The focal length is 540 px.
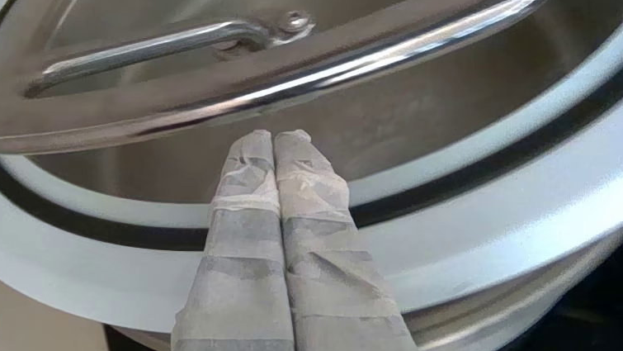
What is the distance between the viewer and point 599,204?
0.14 metres

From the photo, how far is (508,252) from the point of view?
0.438 ft

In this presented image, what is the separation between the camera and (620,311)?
0.30 m

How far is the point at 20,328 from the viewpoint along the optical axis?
0.35 m

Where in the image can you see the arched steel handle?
(261, 85)

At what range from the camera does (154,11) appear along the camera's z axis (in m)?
0.36
